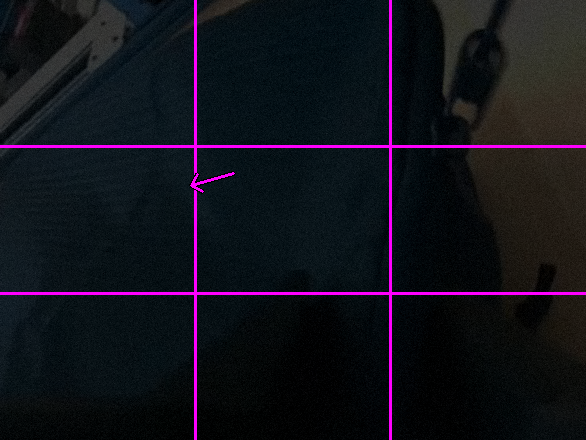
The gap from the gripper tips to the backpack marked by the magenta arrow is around 10.8cm.
